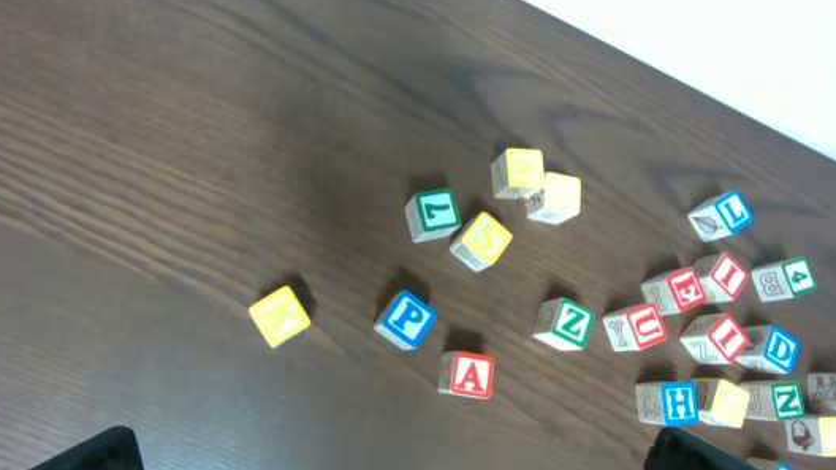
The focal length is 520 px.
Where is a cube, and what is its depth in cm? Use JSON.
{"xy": [469, 375], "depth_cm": 35.4}
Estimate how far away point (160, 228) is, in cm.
35.7
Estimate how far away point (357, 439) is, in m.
0.360
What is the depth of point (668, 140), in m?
0.464
